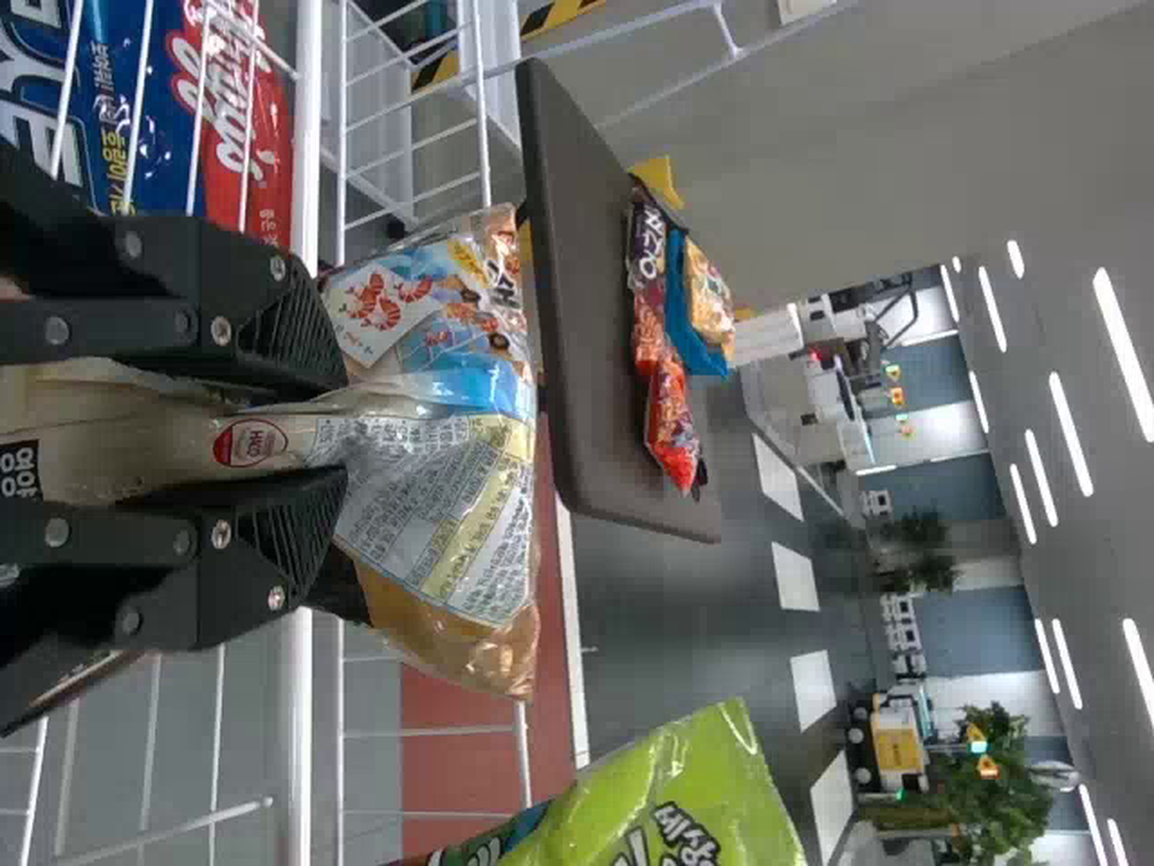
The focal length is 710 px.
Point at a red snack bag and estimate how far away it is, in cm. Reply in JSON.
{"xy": [671, 437], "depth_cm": 116.9}
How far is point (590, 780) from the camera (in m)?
0.188
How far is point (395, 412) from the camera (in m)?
0.177
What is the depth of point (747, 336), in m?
2.459
